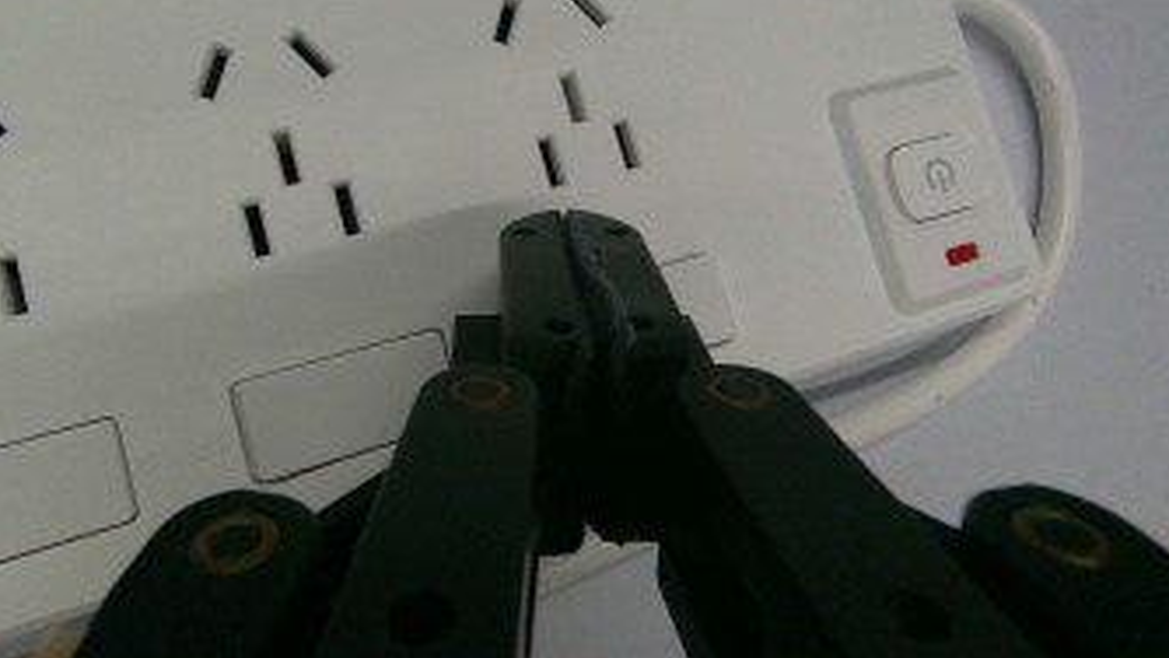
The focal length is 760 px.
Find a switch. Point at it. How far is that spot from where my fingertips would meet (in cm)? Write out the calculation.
Where the fingertips would meet: pixel (579, 283), depth ≈ 11.2 cm
Switch: pixel (936, 180), depth ≈ 12.5 cm
Forward = object depth − fingertip depth = 12.5 − 11.2 = 1.3 cm
Right of the fingertips ≈ 6.0 cm
Down from the fingertips ≈ -1.7 cm
Distance = √(forward² + right² + down²) = √(1.3² + 6.0² + (-1.7)²) = 6.4 cm
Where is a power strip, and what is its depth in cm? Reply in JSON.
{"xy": [159, 173], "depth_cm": 10.4}
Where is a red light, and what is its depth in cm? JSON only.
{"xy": [960, 253], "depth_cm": 12.4}
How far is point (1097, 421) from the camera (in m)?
0.156
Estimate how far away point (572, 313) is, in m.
0.082
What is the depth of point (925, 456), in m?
0.146
